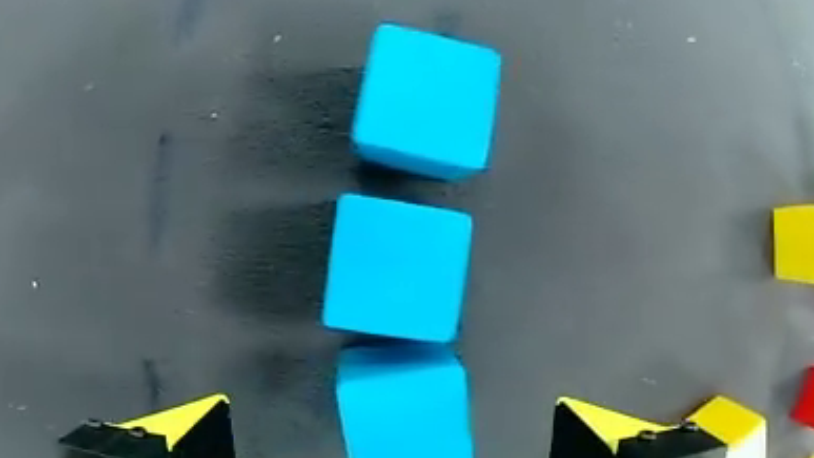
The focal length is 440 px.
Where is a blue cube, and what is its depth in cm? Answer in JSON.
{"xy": [428, 87], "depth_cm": 9.5}
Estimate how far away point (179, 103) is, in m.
0.121
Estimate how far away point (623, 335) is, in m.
0.133
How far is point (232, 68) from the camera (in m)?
0.121
